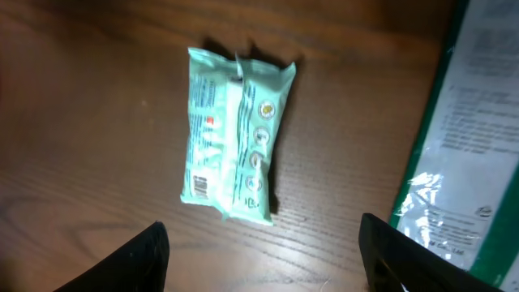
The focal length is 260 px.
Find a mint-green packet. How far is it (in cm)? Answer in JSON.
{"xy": [240, 88], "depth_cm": 18.1}
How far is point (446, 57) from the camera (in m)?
0.164
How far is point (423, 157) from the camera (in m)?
0.176
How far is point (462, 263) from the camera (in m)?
0.176
